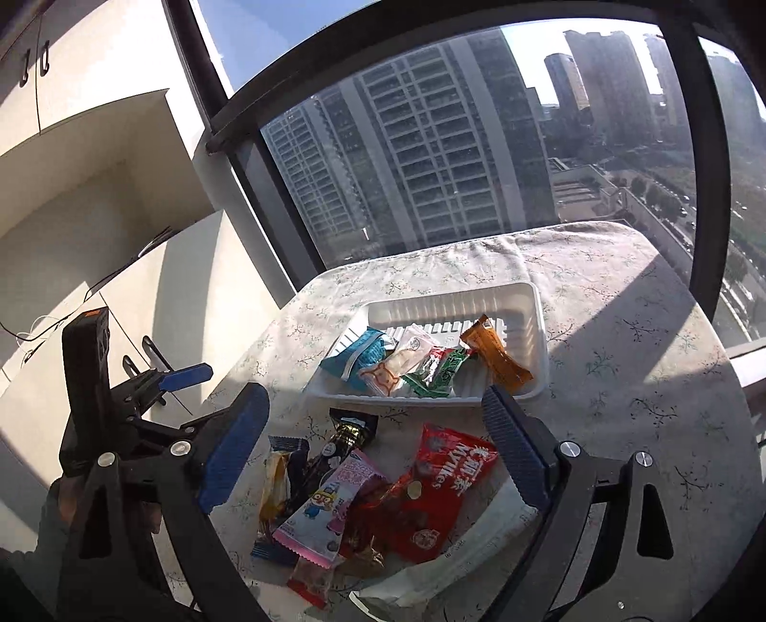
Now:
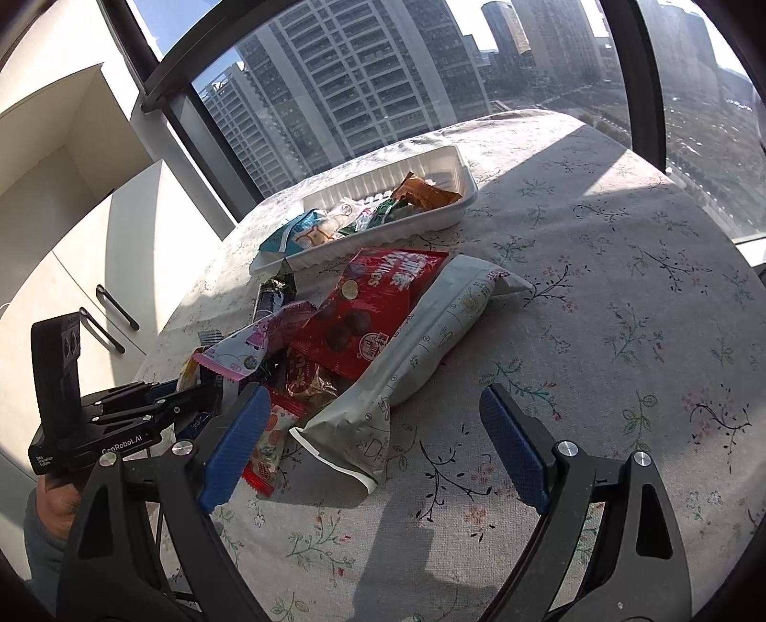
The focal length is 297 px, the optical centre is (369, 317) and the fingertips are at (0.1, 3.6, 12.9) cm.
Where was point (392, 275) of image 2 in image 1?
[454, 479]
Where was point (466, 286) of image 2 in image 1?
[513, 518]
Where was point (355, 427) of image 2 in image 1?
[402, 608]
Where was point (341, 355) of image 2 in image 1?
[396, 534]
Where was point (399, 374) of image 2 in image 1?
[442, 586]
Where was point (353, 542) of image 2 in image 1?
out of view
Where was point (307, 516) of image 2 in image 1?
out of view
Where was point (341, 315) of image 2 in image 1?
[403, 511]
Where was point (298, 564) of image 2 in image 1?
out of view
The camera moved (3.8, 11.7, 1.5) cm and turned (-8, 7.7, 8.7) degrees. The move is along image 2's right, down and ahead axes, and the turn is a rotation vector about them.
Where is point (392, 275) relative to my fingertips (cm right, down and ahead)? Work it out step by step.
Match in image 1: (454, 479)
Lens distortion: too large to triangulate
Estimated depth ~ 21.0 cm
Right of the camera = (x - centre x) * depth / focal length = (392 - 369) * 21.0 / 297 = 1.6 cm
Down from the camera = (y - centre y) * depth / focal length = (275 - 317) * 21.0 / 297 = -3.0 cm
Offset = (right, down, depth) - fingertips = (1.6, -3.0, 21.0) - (0.1, 3.6, 12.9) = (1.5, -6.6, 8.1) cm
Would the fingertips close on that exact spot? no
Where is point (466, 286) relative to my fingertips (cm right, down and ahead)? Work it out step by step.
Match in image 1: (513, 518)
Lens distortion: too large to triangulate
Estimated depth ~ 16.1 cm
Right of the camera ~ 5.5 cm
Down from the camera ~ -1.7 cm
Offset = (right, down, depth) - fingertips = (5.5, -1.7, 16.1) - (0.1, 3.6, 12.9) = (5.4, -5.3, 3.2) cm
Would the fingertips close on that exact spot? no
